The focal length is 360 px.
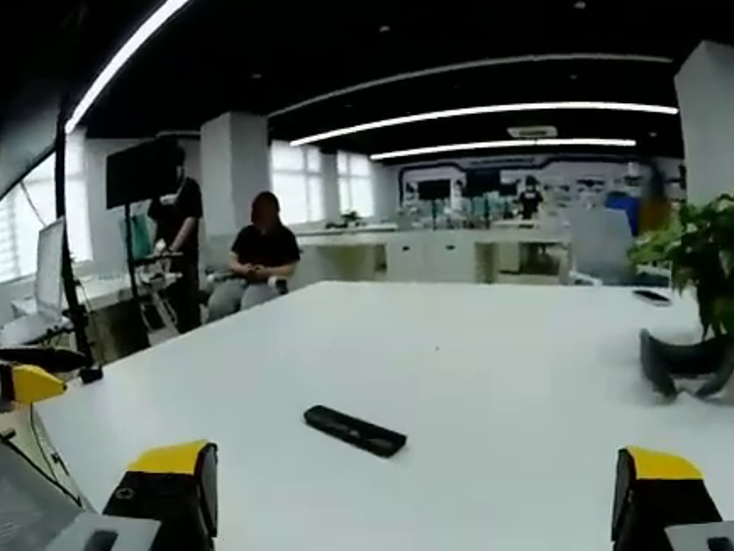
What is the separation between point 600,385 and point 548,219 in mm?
2743

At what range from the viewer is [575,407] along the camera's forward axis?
15.76 inches

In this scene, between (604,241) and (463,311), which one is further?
(604,241)

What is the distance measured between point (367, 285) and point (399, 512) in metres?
1.05

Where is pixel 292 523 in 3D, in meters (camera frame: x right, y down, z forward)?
(-0.079, 0.234, 0.279)

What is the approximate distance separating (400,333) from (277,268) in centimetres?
159.7

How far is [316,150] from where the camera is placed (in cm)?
504.9

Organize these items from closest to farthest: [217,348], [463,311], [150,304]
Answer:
[217,348], [463,311], [150,304]

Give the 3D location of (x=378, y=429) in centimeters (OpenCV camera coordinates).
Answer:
(1.1, 18.9, 41.2)

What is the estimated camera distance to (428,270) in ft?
8.94

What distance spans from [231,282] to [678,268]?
228.2 cm

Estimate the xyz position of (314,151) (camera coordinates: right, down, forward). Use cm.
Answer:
(-80.6, -181.4, 504.0)

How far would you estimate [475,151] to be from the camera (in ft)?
15.87

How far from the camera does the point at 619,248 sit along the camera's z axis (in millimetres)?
1520

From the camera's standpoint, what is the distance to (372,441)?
0.39 m

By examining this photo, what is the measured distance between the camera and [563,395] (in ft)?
1.43

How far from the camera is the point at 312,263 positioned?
341.1 cm

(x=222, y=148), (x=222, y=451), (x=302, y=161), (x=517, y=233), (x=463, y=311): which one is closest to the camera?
(x=222, y=451)

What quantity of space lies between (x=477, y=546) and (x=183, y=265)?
243.6 cm

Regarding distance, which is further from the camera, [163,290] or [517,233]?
[517,233]

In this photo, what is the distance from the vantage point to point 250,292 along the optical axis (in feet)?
6.99

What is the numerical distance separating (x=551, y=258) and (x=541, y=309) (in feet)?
12.01

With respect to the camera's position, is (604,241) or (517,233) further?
(517,233)
